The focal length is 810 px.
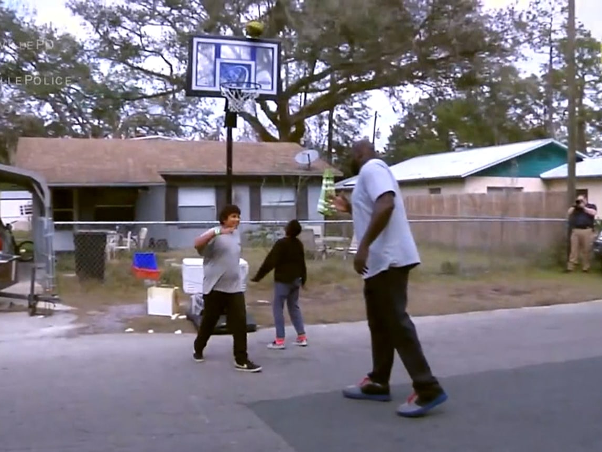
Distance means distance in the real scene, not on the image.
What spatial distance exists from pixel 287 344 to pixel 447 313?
3.57 metres

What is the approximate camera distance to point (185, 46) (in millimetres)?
26928

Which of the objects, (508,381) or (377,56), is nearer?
(508,381)

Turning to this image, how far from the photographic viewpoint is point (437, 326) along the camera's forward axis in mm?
10990

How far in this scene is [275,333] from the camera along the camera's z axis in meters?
9.67

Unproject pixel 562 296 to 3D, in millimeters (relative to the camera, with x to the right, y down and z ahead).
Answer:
(4548, 1217, 14038)

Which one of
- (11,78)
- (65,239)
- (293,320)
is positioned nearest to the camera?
(293,320)

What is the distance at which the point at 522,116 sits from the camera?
132 ft

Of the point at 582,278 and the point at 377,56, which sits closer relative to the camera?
the point at 582,278

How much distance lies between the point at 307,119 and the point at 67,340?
25.5m

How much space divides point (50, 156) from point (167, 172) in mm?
3337

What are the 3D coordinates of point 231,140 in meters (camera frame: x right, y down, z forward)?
(-0.95, -1.17, 11.09)

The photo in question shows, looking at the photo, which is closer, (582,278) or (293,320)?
(293,320)

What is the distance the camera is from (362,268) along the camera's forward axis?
19.9 ft

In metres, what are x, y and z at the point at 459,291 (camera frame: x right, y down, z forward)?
(2.84, 1.17, 14.43)

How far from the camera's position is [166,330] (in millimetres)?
10424

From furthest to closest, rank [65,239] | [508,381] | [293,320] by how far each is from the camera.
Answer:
[65,239] → [293,320] → [508,381]

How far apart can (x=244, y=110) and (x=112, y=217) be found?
10.0 meters

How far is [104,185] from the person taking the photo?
21.3 meters

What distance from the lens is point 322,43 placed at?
25.7 m

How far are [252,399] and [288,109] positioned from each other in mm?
26022

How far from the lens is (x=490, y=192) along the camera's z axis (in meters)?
26.6

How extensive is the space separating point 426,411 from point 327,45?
69.1 feet
